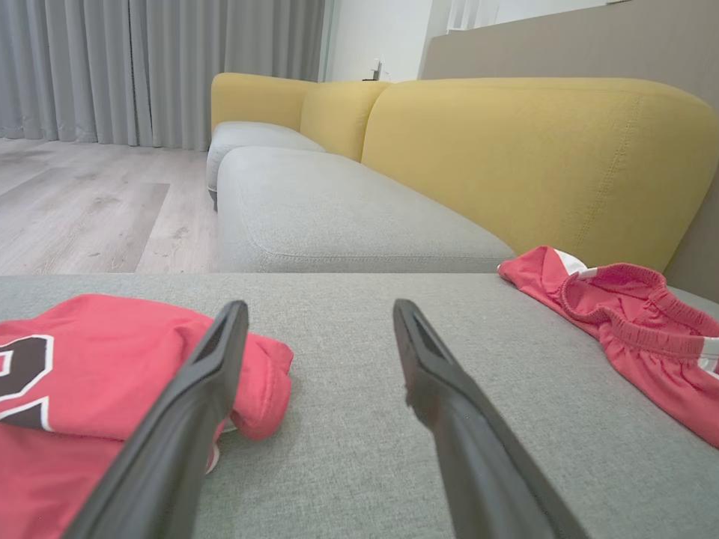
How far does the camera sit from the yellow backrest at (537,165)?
0.792 meters.
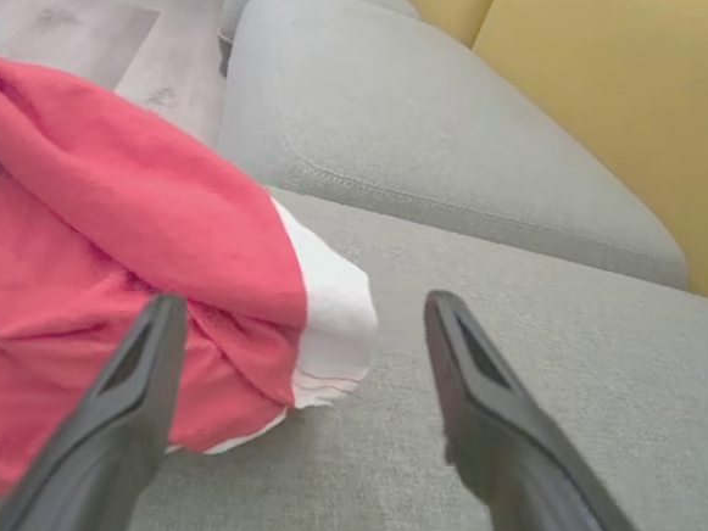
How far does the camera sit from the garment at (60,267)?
0.182 meters.
